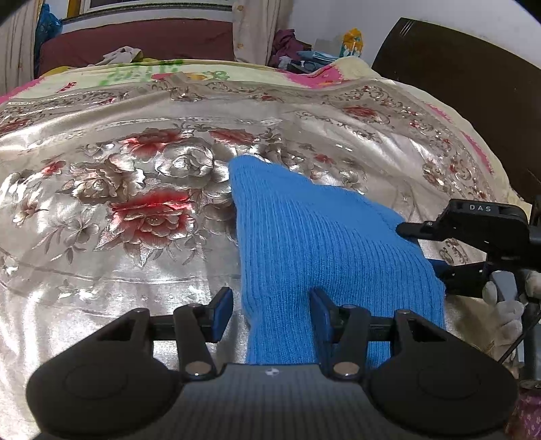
What is the depth value of the blue knit garment at 321,237 (inches)? Number only.
7

State how much farther from the camera the surface at 163,38 is than the surface at 116,153. (in inches) Number only.
40

what is distance of the floral satin bedspread at 135,271 to the camera
(in inches) Number only.
7

